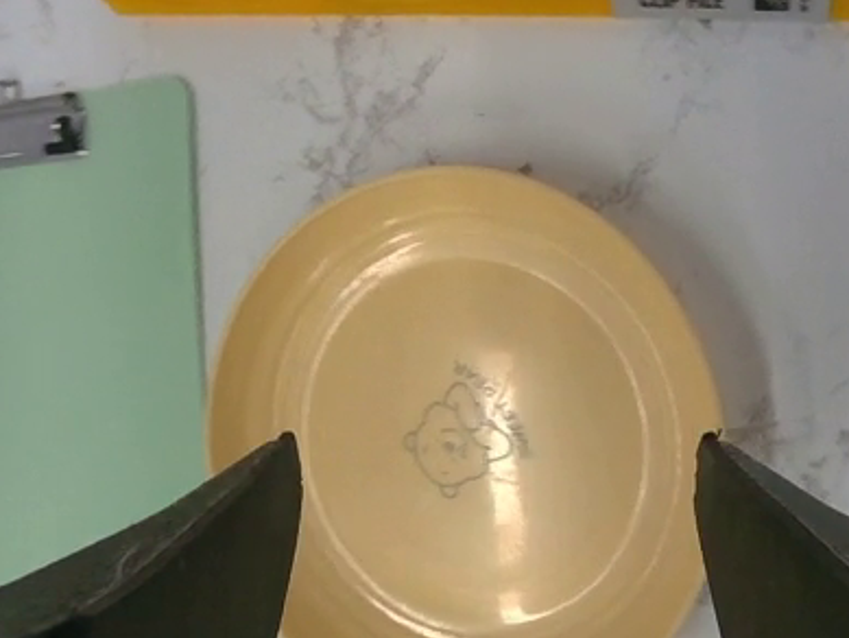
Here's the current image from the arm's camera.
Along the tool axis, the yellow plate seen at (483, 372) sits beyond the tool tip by 11.4 centimetres.
